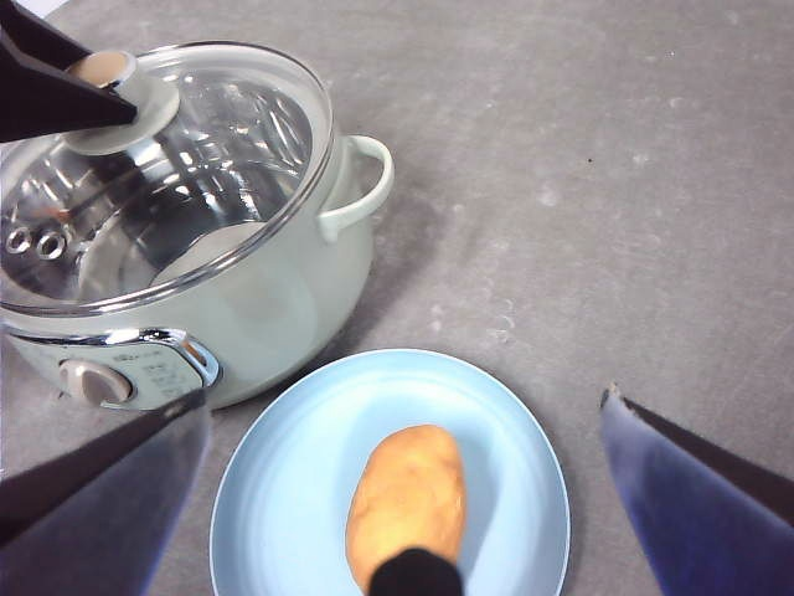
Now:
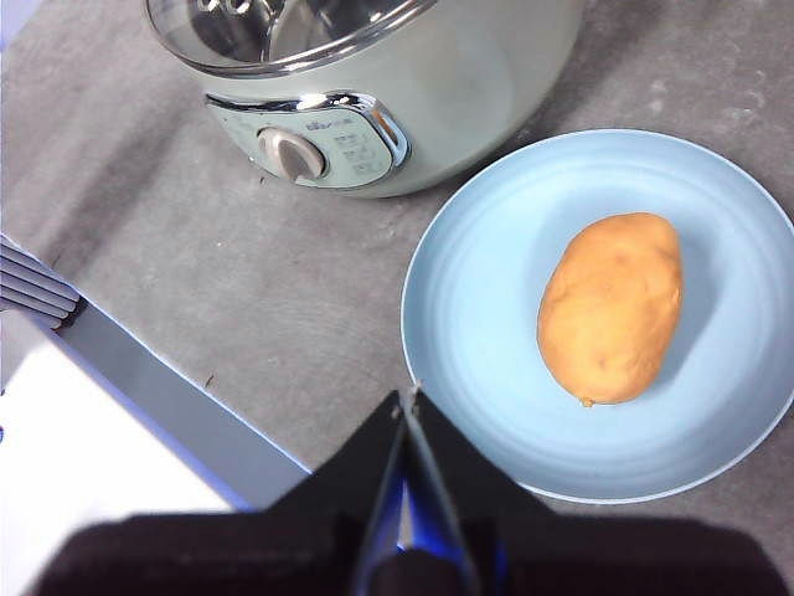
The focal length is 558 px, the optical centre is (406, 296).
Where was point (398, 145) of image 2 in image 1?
[209, 371]
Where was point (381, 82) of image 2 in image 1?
[194, 318]
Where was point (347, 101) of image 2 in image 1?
[158, 336]
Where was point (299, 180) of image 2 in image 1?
[104, 404]
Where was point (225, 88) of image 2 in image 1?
[28, 325]
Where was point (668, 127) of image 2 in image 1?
[446, 344]
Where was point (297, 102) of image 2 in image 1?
[105, 337]
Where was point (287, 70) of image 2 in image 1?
[99, 311]
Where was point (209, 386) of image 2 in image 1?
out of view
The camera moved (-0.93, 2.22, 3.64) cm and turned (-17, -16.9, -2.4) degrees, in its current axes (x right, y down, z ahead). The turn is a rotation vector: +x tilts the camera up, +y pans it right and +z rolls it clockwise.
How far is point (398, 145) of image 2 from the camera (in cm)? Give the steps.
In image 1: (209, 371)
Lens distortion: small
With the camera's turn undone = (209, 371) rotated by (17, 16.9, 2.4) degrees = (382, 199)
Parallax in y = 199 - 145 = 54 px
Pixels from centre = 199 - 296 = -97 px
Depth = (focal length * move down - pixels from centre * move ahead) / parallax = (558 * 2.22 - (-97) * 3.64) / 54 = (1238.76 - (-353.08)) / 54 = 1591.84 / 54 = 29.5 cm
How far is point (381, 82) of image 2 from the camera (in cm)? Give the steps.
In image 1: (194, 318)
Lens distortion: small
With the camera's turn undone = (194, 318) rotated by (17, 16.9, 2.4) degrees = (368, 147)
Parallax in y = 147 - 82 = 65 px
Pixels from centre = 147 - 296 = -149 px
Depth = (focal length * move down - pixels from centre * move ahead) / parallax = (558 * 2.22 - (-149) * 3.64) / 65 = (1238.76 - (-542.36)) / 65 = 1781.12 / 65 = 27.4 cm
